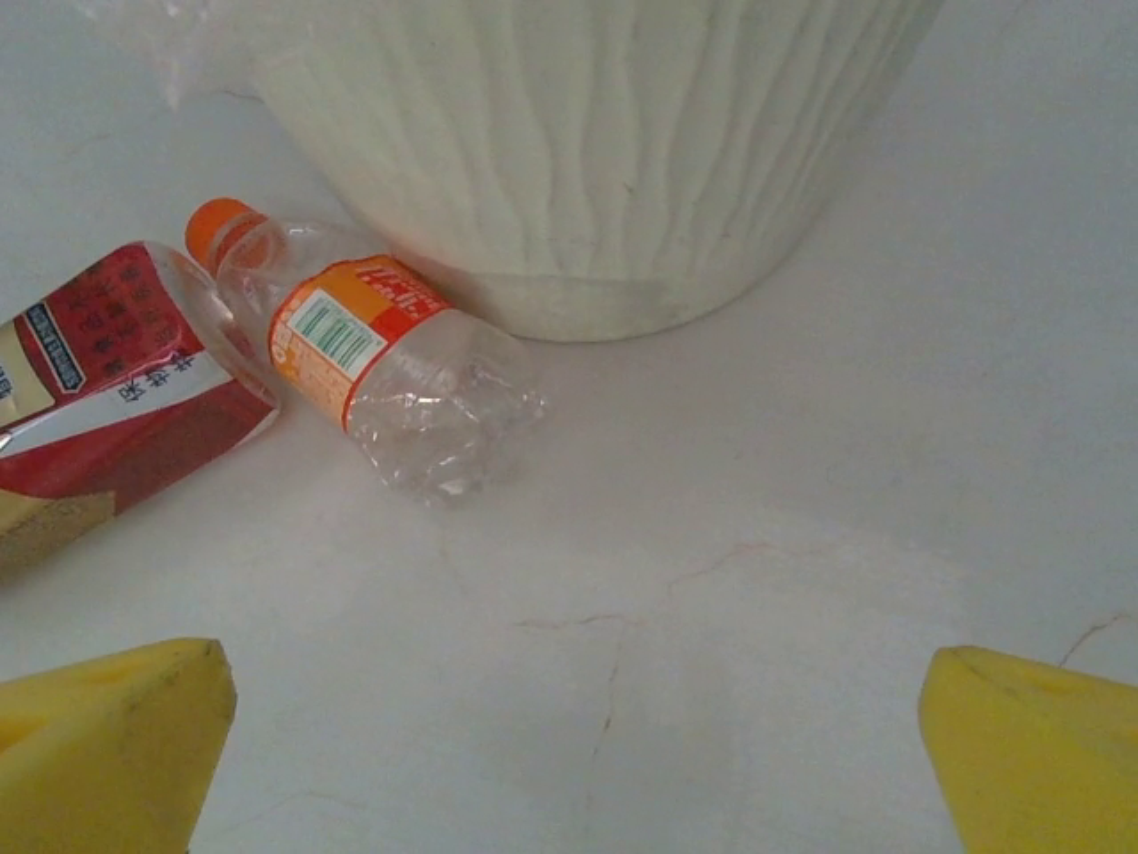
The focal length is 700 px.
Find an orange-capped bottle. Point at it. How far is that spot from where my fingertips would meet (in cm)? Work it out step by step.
Where the fingertips would meet: at (575, 677), depth ≈ 9.4 cm
Orange-capped bottle: at (383, 365), depth ≈ 21.8 cm
Ahead = object depth − fingertip depth = 21.8 − 9.4 = 12.4 cm
Right of the fingertips ≈ -5.8 cm
Down from the fingertips ≈ -5.3 cm
Total distance = √(ahead² + right² + down²) = √(12.4² + (-5.8)² + (-5.3)²) = 14.7 cm
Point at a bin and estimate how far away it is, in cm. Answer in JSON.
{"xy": [587, 145], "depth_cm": 15.6}
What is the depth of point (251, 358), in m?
0.250
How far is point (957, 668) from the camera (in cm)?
8.6
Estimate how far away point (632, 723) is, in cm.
23.3
